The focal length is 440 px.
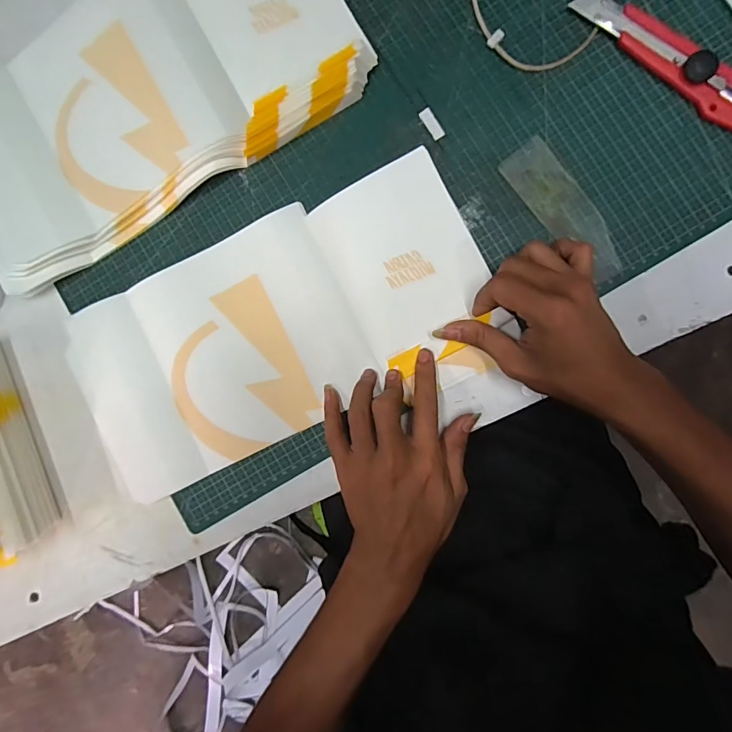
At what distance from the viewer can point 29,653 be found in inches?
48.37

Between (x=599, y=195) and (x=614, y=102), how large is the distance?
0.076 m

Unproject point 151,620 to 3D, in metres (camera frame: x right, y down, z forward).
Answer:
(-0.537, 0.622, 1.142)

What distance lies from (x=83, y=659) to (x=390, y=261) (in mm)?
1425

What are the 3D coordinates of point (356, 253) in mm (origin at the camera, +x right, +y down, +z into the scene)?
(-9, -95, 354)

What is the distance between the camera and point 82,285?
38.3 cm

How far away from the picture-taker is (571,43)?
0.336m

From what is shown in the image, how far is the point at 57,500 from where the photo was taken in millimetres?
400

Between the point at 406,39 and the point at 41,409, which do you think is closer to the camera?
the point at 406,39

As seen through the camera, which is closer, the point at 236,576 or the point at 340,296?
the point at 340,296

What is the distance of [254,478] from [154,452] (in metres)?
0.091

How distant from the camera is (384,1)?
1.134 feet

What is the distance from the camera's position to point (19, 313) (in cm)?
38.9

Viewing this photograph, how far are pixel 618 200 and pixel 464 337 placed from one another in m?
0.166

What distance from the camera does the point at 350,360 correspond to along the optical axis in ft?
1.207

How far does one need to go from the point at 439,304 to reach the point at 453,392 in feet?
0.244

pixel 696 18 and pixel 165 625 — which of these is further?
pixel 165 625

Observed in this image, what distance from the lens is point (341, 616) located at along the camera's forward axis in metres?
0.349

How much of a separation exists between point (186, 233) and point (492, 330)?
27.2cm

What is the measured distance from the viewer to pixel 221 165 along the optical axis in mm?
348

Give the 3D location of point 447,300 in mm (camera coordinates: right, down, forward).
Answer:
(66, -56, 355)
